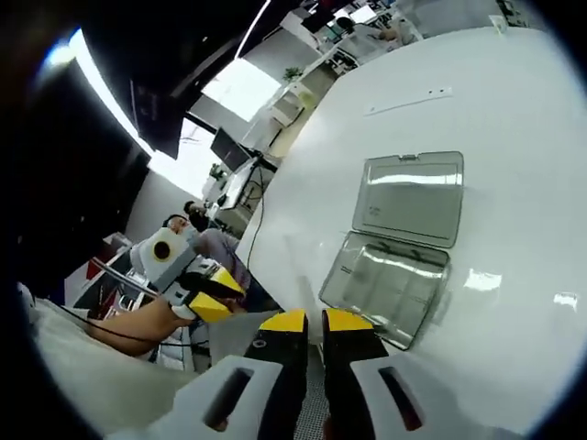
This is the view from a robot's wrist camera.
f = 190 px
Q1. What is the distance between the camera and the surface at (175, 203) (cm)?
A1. Maybe 338.0cm.

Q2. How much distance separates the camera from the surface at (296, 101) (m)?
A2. About 3.972m.

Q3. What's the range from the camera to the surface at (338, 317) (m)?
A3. It's roughly 0.098m from the lens.

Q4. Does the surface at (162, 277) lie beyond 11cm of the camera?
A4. Yes.

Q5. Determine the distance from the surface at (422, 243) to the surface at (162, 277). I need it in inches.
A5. They're about 12.8in apart.

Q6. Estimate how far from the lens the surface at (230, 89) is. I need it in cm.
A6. 359.0cm or so.

